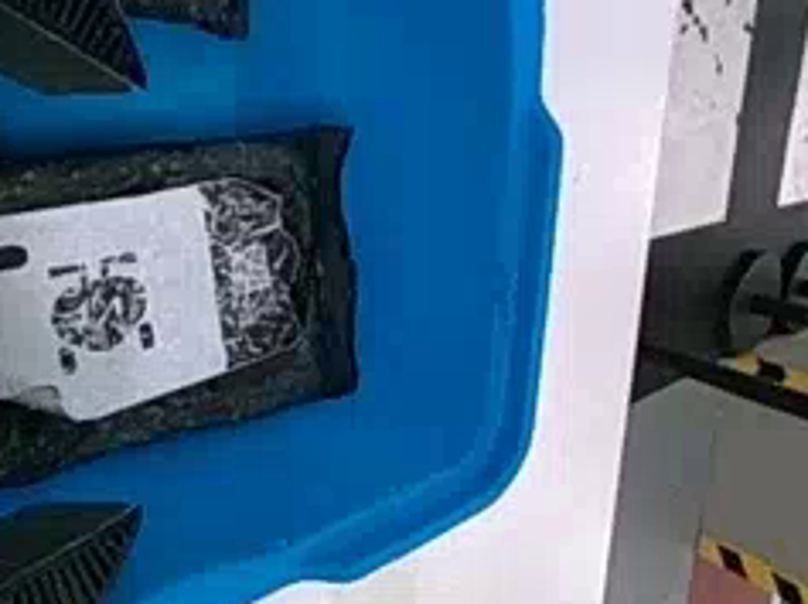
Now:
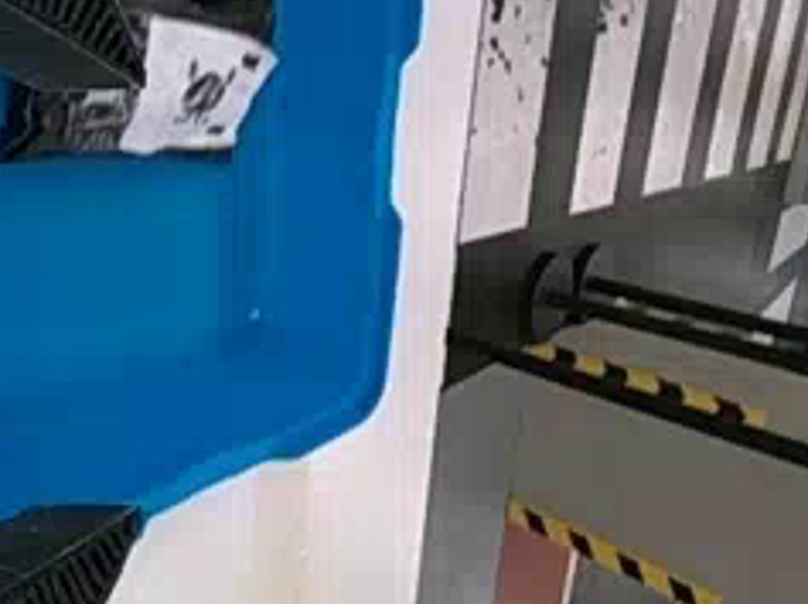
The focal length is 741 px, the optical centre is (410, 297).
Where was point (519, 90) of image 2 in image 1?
[718, 61]
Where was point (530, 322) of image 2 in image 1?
[728, 330]
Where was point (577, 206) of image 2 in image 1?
[787, 197]
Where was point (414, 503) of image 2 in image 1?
[585, 590]
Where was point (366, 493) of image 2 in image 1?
[513, 581]
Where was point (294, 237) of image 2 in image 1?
[373, 181]
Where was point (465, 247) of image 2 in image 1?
[651, 244]
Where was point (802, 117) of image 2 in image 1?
out of view
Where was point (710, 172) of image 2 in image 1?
out of view
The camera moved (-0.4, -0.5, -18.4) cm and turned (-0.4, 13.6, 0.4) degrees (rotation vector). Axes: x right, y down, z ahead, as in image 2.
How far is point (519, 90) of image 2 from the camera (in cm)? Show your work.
In image 1: (718, 61)
Lens distortion: small
Corrected for the turn = (718, 61) rotated by (0.4, -13.6, -0.4) degrees = (526, 69)
Shift in y = 69 − 90 = -21 px
Pixels from centre = 69 − 297 = -228 px
Depth = (focal length × move down − pixels from centre × move ahead) ÷ shift = (741 × (-0.5) − (-228) × (-18.4)) ÷ (-21) = (-370.5 − 4195.2) ÷ (-21) = -4565.7 ÷ (-21) = 217.4 cm
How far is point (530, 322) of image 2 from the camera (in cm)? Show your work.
In image 1: (728, 330)
Lens distortion: small
Corrected for the turn = (728, 330) rotated by (0.4, -13.6, -0.4) degrees = (536, 321)
Shift in x = 536 − 530 = 6 px, too small to triangulate
Estimated depth ≈ 255.9 cm
